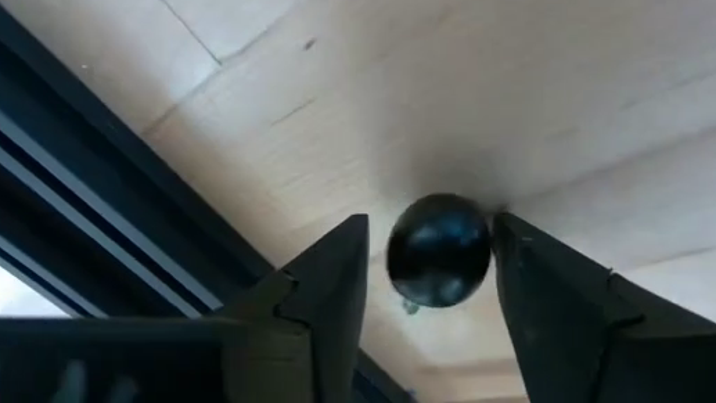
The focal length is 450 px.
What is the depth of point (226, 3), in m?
0.084
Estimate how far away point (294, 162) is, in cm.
10.4
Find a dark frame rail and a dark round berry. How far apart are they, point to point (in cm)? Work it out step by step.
Dark frame rail: pixel (72, 183), depth: about 10.6 cm
Dark round berry: pixel (438, 252), depth: about 8.9 cm
Offset in the image plane: about 8.6 cm
Depth offset = 10.6 - 8.9 = 1.7 cm
Straight-line distance = sqrt(offset in the image plane^2 + depth offset^2) = sqrt(8.6^2 + 1.7^2) = 8.8 cm
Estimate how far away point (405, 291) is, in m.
0.095
